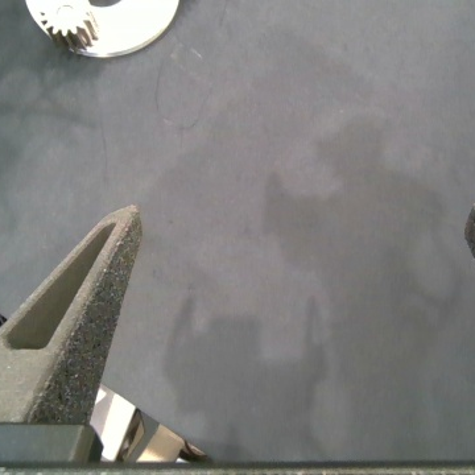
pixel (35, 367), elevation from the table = 28.8 centimetres
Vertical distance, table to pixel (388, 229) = 0.0 centimetres
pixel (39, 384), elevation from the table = 29.1 centimetres
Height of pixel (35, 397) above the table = 29.3 centimetres
